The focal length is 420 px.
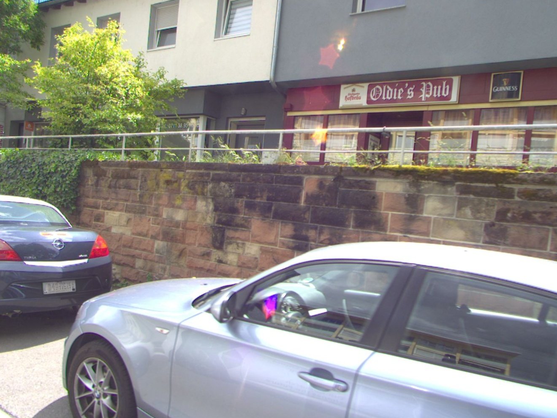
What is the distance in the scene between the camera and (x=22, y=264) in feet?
13.4

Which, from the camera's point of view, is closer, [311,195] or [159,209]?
[311,195]

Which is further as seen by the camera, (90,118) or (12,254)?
(90,118)

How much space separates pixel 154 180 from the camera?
6.17 meters

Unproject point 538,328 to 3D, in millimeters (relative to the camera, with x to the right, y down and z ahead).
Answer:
(1657, 729, 2622)

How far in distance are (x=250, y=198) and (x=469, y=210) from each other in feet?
8.23

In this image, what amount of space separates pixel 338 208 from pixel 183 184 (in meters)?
2.36

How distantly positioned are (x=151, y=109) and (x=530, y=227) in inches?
270

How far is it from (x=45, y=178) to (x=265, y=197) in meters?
4.62

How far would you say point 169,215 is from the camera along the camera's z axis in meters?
5.99

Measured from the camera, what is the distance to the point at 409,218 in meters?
4.16

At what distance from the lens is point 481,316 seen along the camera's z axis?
2835mm

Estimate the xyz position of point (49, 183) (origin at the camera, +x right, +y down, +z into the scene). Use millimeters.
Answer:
(-3959, -425, 7220)

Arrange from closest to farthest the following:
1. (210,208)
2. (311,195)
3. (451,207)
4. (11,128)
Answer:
(451,207)
(311,195)
(210,208)
(11,128)

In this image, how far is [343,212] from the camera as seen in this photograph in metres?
4.53

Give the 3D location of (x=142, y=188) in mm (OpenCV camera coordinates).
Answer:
(-2054, -289, 6302)

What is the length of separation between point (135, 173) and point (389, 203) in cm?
397

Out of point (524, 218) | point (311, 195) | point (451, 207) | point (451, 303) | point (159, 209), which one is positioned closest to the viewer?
point (451, 303)

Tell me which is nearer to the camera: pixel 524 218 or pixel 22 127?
pixel 524 218

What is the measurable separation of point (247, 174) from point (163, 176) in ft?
5.09

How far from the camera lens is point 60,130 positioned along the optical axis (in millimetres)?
8784

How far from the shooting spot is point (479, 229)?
3.83 m

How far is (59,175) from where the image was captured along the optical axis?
715cm
